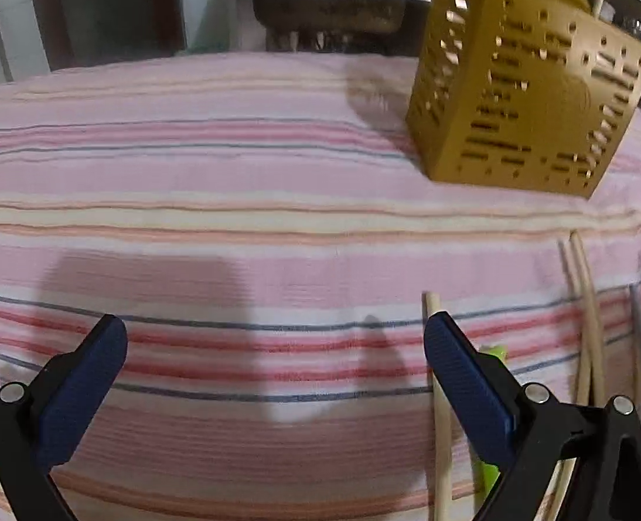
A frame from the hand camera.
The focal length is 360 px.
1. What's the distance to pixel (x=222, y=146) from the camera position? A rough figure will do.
Depth: 21 cm.
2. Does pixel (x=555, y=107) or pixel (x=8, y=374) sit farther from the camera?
Pixel (x=555, y=107) is more distant.
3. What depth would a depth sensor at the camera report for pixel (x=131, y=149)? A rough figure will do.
20 cm.
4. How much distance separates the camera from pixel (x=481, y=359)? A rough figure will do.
Around 9 cm.
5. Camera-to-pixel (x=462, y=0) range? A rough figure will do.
It's about 15 cm away.
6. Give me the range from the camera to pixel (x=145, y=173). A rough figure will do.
The camera is 19 cm from pixel (x=145, y=173).
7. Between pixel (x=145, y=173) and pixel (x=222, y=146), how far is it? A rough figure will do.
That's roughly 5 cm.
